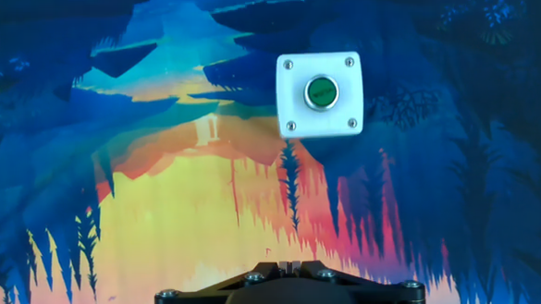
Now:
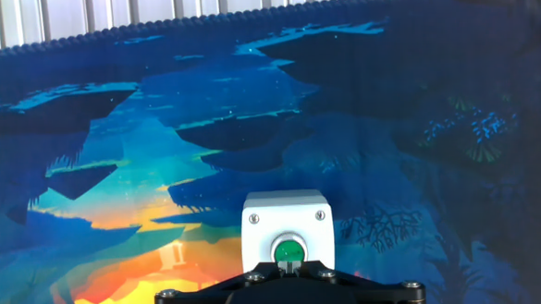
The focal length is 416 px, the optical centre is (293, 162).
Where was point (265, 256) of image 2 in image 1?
[298, 102]
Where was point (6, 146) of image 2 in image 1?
[56, 27]
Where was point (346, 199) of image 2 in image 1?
[370, 79]
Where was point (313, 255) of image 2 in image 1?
[343, 98]
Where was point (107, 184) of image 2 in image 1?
[148, 62]
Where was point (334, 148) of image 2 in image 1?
[357, 31]
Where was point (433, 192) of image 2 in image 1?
[451, 73]
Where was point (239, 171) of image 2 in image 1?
[269, 52]
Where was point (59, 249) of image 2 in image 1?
[100, 125]
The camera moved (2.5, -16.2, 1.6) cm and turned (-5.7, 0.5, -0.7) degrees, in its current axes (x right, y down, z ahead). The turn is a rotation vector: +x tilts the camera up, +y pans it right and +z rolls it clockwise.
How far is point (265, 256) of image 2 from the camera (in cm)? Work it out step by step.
Match in image 1: (298, 102)
Lens distortion: small
Without the rotation = (298, 102) rotated by (5.7, -0.5, 0.7) degrees = (295, 59)
Parallax in y = 59 - 256 = -197 px
Pixels from centre = 59 - 162 = -103 px
Depth = (focal length * move down - pixels from centre * move ahead) / parallax = (416 * (-16.2) - (-103) * 1.6) / (-197) = (-6739.2 - (-164.8)) / (-197) = -6574.4 / (-197) = 33.4 cm
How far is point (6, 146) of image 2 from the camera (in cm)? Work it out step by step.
Match in image 1: (56, 27)
Lens distortion: small
Without the rotation = (56, 27) rotated by (5.7, -0.5, 0.7) degrees = (44, -24)
Parallax in y = -24 - 146 = -170 px
Pixels from centre = -24 - 162 = -186 px
Depth = (focal length * move down - pixels from centre * move ahead) / parallax = (416 * (-16.2) - (-186) * 1.6) / (-170) = (-6739.2 - (-297.6)) / (-170) = -6441.6 / (-170) = 37.9 cm
